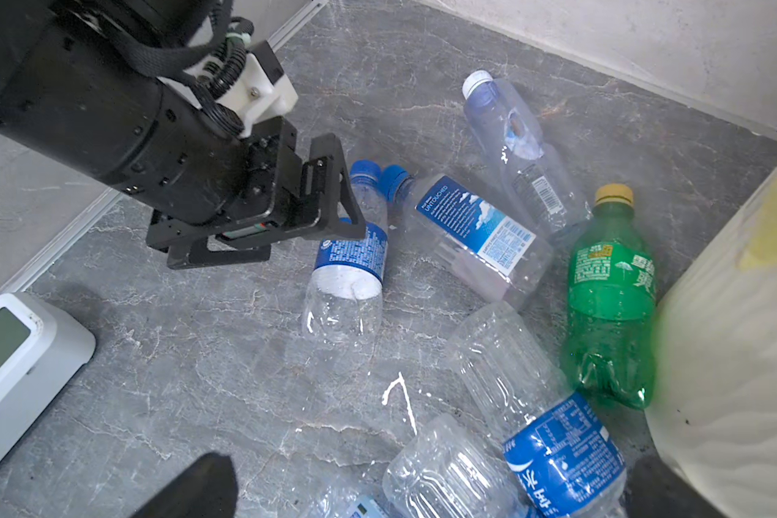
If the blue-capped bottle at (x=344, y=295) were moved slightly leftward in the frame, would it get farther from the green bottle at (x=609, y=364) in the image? Yes
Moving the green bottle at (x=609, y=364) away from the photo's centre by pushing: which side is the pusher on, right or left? Left
